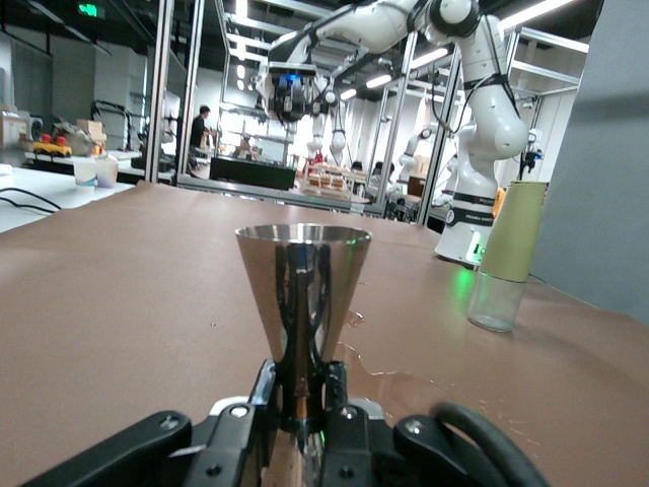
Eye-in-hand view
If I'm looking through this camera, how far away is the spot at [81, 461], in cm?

9 cm.

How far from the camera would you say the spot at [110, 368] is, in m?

0.34 m.

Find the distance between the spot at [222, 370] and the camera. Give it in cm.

37 cm.

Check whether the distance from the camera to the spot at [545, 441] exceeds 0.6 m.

No.

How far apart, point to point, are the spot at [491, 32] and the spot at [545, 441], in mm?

854 mm.

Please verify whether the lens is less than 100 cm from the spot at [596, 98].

No.

